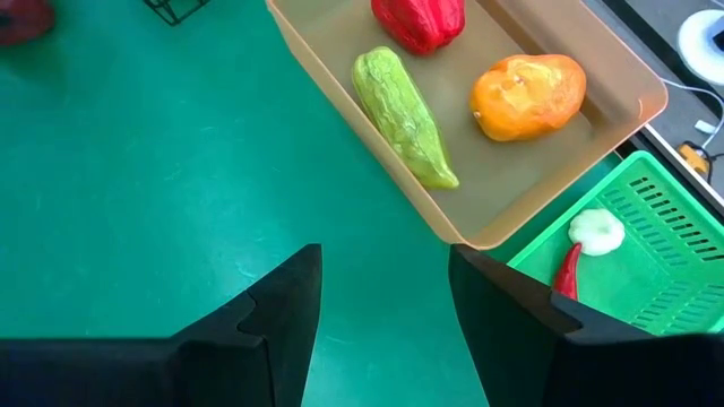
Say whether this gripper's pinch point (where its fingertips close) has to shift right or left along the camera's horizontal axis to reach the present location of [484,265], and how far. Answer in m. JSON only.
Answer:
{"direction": "right", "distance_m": 0.021}

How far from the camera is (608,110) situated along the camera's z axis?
0.968 feet

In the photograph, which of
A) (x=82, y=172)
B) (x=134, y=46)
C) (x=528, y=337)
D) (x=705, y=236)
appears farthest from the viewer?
(x=134, y=46)

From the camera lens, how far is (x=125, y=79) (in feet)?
1.043

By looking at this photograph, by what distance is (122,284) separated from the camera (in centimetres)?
28.0

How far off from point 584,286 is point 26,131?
1.544 feet

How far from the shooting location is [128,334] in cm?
27.2

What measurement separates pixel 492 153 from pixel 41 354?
31.2 cm

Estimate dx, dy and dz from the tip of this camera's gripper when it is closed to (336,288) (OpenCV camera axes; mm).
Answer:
(-28, 49, 174)

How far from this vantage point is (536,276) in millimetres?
284

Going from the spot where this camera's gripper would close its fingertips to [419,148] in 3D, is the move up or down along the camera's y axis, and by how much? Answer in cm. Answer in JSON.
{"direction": "up", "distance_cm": 5.6}

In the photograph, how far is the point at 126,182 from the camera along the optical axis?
29.8 cm

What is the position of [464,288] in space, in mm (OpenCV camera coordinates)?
(29, 24, 102)

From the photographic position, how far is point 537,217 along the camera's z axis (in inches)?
11.63

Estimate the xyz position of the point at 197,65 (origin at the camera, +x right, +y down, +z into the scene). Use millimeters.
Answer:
(-143, -120, 322)

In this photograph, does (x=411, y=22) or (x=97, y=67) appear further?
(x=97, y=67)

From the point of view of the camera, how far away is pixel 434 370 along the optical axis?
271mm

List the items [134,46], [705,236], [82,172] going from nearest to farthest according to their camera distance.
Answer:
[705,236] → [82,172] → [134,46]

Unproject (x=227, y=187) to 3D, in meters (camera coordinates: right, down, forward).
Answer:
(-0.107, -0.011, 0.299)

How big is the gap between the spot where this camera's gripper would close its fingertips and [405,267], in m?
0.183

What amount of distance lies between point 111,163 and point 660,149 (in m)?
0.450

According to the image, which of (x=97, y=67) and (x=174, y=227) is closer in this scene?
(x=174, y=227)

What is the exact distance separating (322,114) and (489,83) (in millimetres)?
135

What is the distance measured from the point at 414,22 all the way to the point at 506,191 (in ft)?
0.503

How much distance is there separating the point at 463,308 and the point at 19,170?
0.368 metres

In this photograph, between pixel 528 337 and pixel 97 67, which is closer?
pixel 528 337

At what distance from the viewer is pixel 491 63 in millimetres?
325
